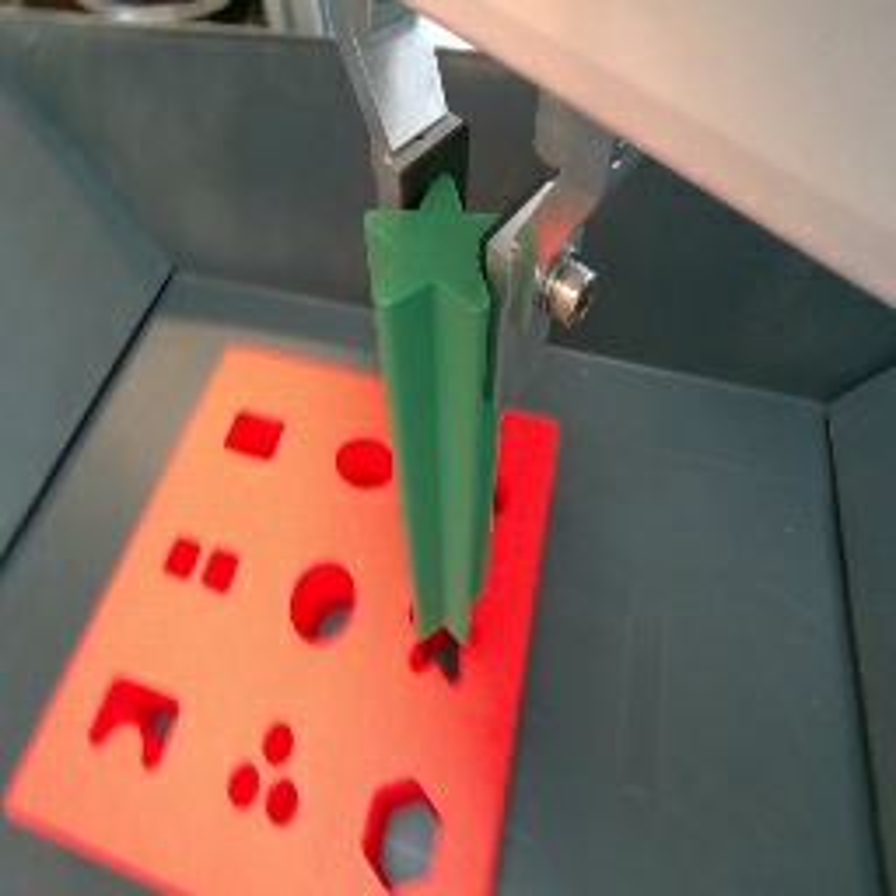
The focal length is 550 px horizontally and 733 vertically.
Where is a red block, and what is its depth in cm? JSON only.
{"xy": [267, 736], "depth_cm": 26.5}
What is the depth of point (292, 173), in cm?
40.6
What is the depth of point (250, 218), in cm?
44.2
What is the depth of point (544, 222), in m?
0.112
